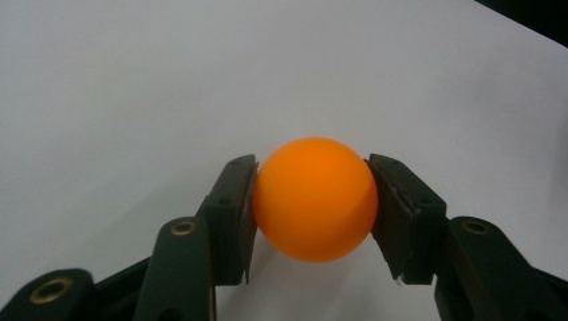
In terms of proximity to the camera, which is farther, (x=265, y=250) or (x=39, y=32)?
(x=39, y=32)

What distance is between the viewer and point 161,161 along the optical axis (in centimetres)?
14.1

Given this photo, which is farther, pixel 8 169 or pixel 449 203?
pixel 449 203

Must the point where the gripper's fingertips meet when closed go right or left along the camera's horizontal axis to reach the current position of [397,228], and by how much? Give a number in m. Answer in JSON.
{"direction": "right", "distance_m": 0.018}

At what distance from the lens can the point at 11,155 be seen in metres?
0.128

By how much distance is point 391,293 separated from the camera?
12.8cm

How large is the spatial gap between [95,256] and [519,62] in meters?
0.341

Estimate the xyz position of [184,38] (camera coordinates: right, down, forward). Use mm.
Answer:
(-66, -81, 192)

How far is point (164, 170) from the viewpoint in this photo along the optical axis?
13.9 centimetres

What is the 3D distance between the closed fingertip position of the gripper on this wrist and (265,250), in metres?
0.039

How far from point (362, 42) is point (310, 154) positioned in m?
0.189

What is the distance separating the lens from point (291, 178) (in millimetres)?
70

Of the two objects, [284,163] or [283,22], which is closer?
[284,163]

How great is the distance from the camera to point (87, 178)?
0.130m

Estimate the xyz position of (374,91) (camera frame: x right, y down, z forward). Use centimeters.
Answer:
(6.2, -4.7, 19.8)

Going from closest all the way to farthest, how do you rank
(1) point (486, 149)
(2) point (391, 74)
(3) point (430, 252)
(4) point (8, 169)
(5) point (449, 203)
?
1. (3) point (430, 252)
2. (4) point (8, 169)
3. (5) point (449, 203)
4. (1) point (486, 149)
5. (2) point (391, 74)

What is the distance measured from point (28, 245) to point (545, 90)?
353mm

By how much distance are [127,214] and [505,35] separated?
353mm

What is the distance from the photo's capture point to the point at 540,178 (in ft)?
0.605

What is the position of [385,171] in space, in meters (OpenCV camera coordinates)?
(0.028, 0.003, 0.082)

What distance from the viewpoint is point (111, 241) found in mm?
118

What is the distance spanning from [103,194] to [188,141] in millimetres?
45

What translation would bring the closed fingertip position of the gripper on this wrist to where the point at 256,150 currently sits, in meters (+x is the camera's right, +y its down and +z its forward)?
(-0.024, -0.013, 0.041)

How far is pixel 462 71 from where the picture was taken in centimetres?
23.3

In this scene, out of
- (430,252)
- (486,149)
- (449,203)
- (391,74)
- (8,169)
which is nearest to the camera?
(430,252)

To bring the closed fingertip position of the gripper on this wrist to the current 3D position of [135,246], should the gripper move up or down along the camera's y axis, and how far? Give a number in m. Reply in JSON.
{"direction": "down", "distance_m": 0.028}
